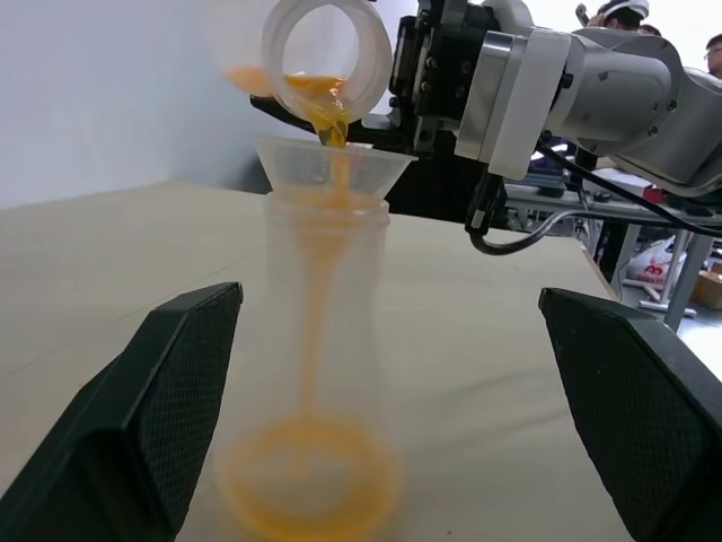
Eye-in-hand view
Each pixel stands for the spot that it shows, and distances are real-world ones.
distance from the spot at pixel 482,446 to the spot at pixel 482,226 is roughly 11.3 cm
The spot at pixel 482,446 and the spot at pixel 657,375 differ in depth, and the closer of them is the spot at pixel 657,375.
The estimated depth of the spot at pixel 623,508 from the camera is 7.0 cm.
As the crow flies, the spot at pixel 595,442 to the spot at pixel 623,508 is 1.1 cm.
From the lens, the spot at pixel 219,393 is about 8.5 cm away.
When the spot at pixel 595,442 and the spot at pixel 482,226 are compared by camera distance, the farther is the spot at pixel 482,226.
